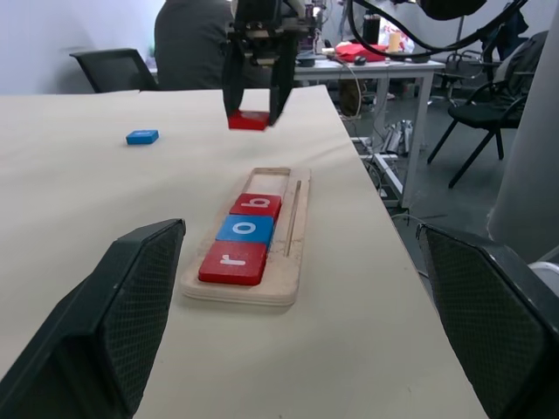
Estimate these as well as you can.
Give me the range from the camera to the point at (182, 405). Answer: 114 mm
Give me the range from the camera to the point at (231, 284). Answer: 177 mm
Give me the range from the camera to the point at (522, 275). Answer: 66 mm
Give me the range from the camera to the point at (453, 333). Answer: 82 mm
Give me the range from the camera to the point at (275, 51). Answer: 296 mm
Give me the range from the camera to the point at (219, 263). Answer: 184 mm
